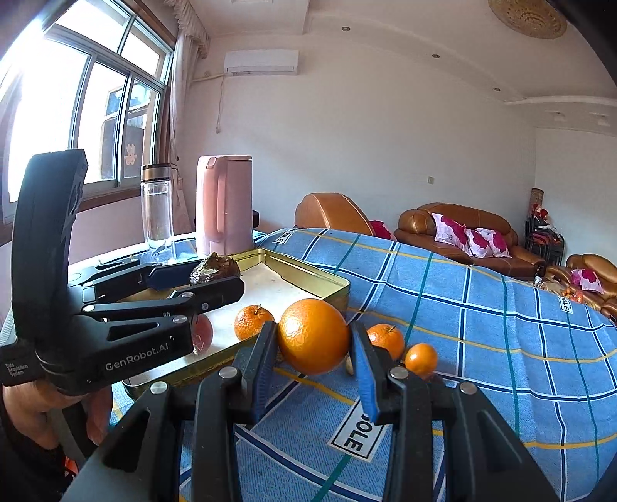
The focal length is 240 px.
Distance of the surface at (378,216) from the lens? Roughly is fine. roughly 9 ft
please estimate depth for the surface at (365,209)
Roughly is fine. roughly 9 ft
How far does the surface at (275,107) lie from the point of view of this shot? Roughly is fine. roughly 7 ft
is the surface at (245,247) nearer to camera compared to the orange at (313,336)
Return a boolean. false
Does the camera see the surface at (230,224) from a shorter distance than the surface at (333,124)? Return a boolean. true
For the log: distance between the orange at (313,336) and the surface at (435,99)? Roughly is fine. roughly 11 ft
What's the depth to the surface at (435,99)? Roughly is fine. roughly 7 ft
